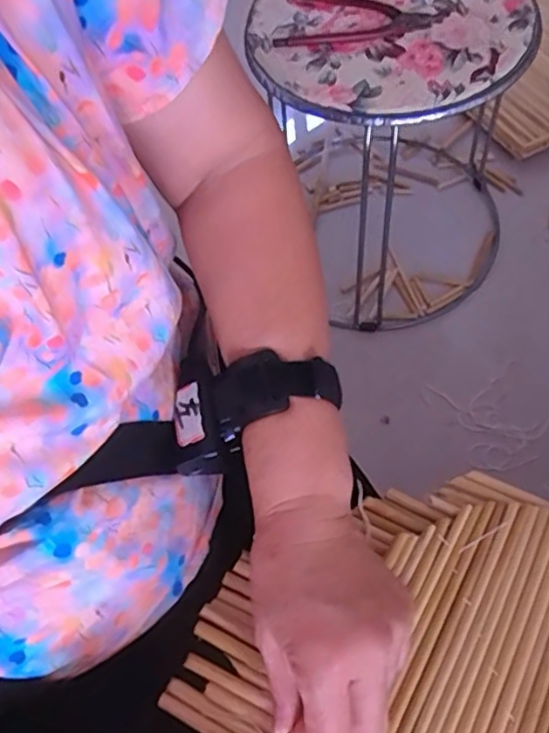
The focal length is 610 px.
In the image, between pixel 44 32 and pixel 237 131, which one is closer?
pixel 44 32

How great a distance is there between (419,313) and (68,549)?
24.41 inches

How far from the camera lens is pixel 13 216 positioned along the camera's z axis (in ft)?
0.730

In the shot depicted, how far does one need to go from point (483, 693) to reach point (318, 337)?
224 millimetres

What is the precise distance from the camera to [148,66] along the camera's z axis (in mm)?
283

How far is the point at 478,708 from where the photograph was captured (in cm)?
33.5

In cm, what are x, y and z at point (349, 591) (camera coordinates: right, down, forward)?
(3.6, 10.8, 28.9)

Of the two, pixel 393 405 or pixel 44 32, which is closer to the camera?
pixel 44 32

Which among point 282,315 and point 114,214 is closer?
point 114,214

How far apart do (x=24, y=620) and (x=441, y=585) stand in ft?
0.786

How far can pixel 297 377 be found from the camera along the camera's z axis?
13.09 inches

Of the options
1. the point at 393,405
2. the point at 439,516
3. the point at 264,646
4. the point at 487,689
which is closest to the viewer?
the point at 264,646

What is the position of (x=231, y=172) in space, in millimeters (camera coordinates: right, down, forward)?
(-25, -112, 358)

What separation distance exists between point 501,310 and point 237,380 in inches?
23.33

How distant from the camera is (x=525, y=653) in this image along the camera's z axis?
1.152 feet

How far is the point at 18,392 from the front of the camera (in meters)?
0.273

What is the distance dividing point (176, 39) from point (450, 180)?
2.440 feet

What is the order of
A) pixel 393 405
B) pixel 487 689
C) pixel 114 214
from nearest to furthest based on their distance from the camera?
pixel 114 214, pixel 487 689, pixel 393 405

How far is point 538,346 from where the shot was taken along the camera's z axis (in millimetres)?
799

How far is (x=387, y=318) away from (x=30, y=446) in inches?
23.92

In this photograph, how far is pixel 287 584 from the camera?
11.54 inches

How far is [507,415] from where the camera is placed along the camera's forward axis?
72.7 centimetres

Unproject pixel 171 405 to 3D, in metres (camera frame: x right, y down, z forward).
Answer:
(-0.063, 0.024, 0.372)
